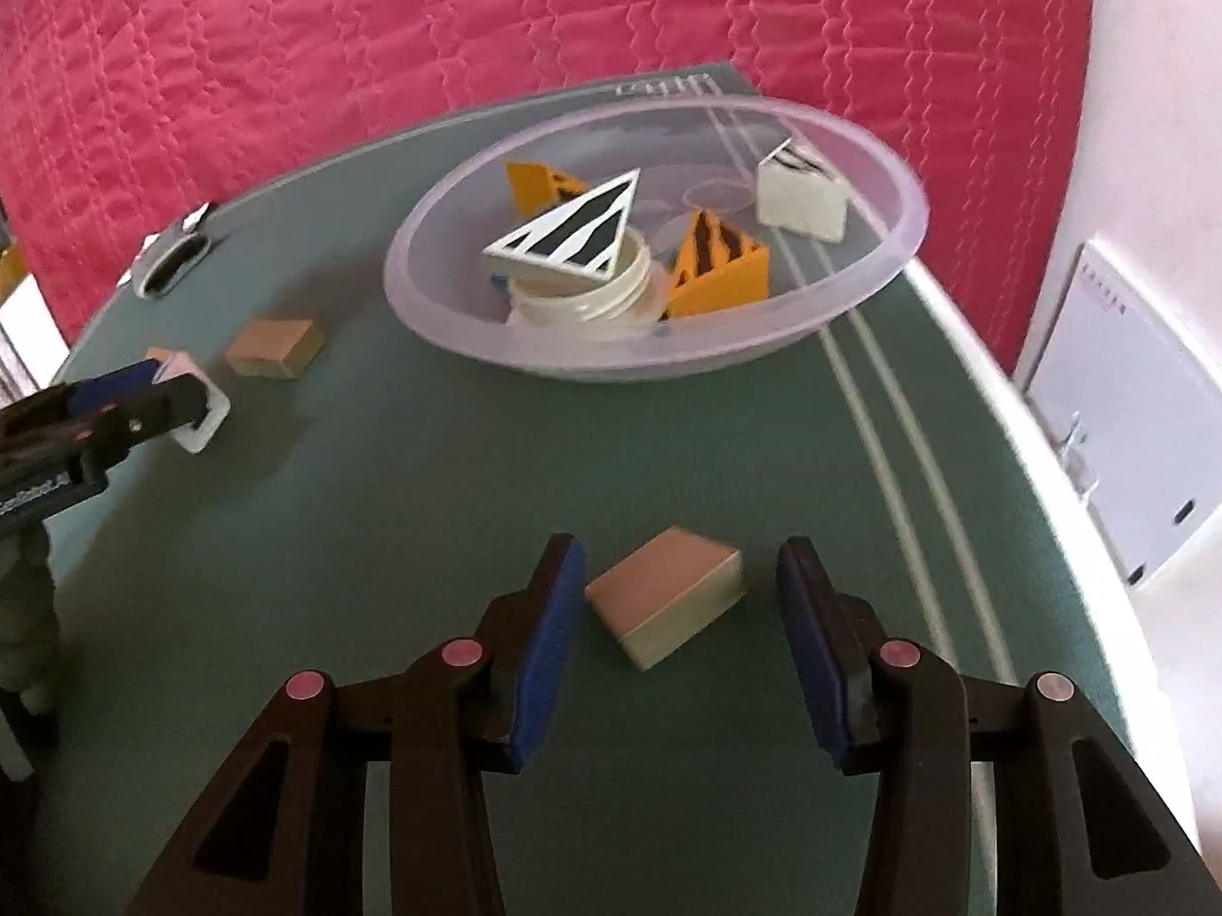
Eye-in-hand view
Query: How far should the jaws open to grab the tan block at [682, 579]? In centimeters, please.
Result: Approximately 3.1 centimetres.
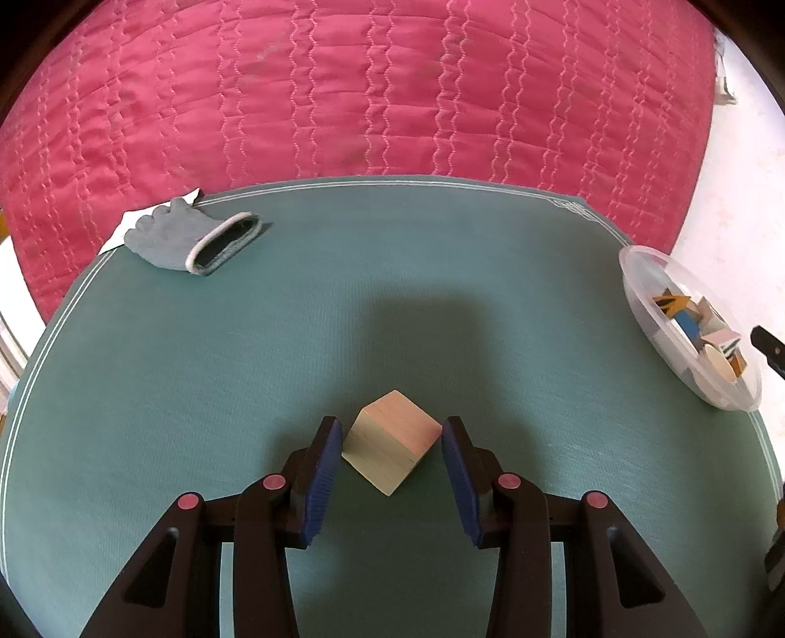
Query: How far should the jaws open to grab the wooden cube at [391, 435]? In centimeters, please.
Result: Approximately 2.9 centimetres.
